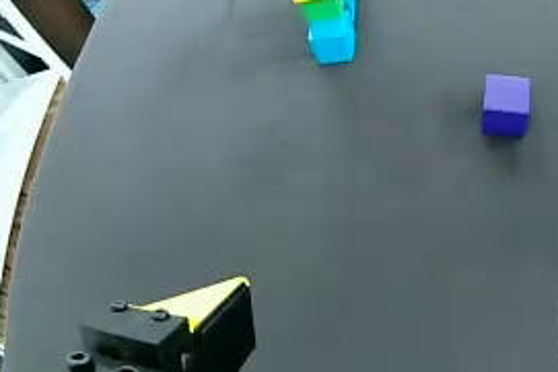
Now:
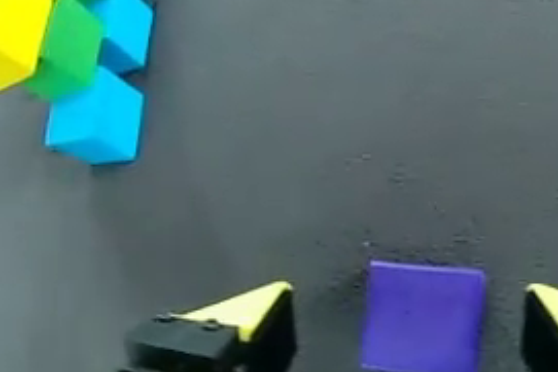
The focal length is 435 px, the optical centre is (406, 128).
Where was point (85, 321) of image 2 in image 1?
[301, 140]
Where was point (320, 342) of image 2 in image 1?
[453, 134]
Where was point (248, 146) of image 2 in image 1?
[418, 58]
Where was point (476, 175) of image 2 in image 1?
[524, 72]
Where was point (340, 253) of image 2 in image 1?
[464, 98]
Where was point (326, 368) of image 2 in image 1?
[455, 146]
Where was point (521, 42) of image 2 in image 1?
[544, 26]
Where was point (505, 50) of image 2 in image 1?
[537, 29]
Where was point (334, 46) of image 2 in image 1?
[459, 22]
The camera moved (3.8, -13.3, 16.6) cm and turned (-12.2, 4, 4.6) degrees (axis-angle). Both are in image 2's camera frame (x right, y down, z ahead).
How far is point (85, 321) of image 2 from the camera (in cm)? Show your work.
In image 1: (301, 140)
Lens distortion: too large to triangulate
Estimated depth ≈ 13.5 cm
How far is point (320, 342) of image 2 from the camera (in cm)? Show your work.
In image 1: (453, 134)
Lens distortion: too large to triangulate
Estimated depth ≈ 13.1 cm
